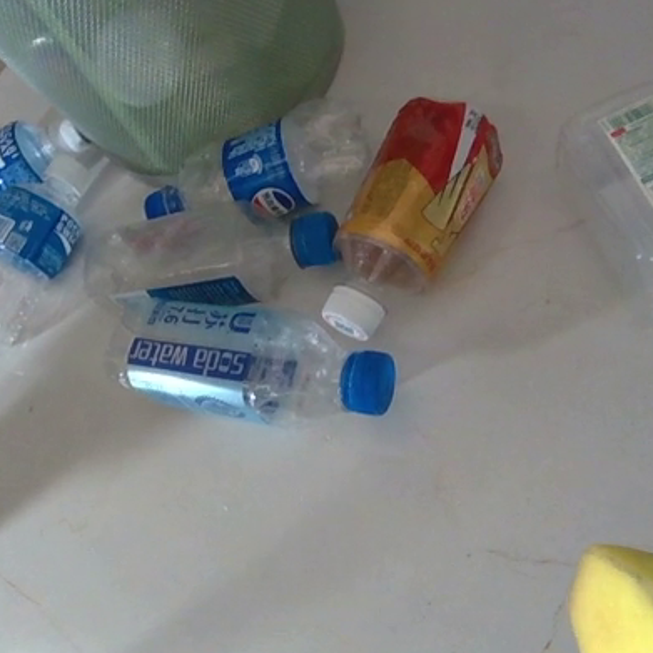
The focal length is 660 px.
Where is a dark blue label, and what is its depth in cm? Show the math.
Pixel: (256, 169)
Opposite edges: (246, 134), (277, 216)
Apparent span = sqrt((277 - 246)^2 + (216 - 134)^2) = 88 px
Real span ≈ 5.2 cm
Depth = focal length * real span / apparent span = 660 * 5.2 / 88 = 39.0 cm
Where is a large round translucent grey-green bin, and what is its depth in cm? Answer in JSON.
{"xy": [177, 64], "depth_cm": 38.1}
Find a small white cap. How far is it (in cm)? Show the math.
Pixel: (353, 314)
Opposite edges: (327, 299), (377, 327)
Apparent span = sqrt((377 - 327)^2 + (327 - 299)^2) = 57 px
Real span ≈ 3.0 cm
Depth = focal length * real span / apparent span = 660 * 3.0 / 57 = 34.7 cm
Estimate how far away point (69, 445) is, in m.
0.44
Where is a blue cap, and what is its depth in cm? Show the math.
Pixel: (368, 378)
Opposite edges: (368, 351), (368, 415)
Apparent span = 415 - 351 = 64 px
Real span ≈ 3.1 cm
Depth = focal length * real span / apparent span = 660 * 3.1 / 64 = 32.0 cm
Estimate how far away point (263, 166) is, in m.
0.39
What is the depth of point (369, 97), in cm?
45.0
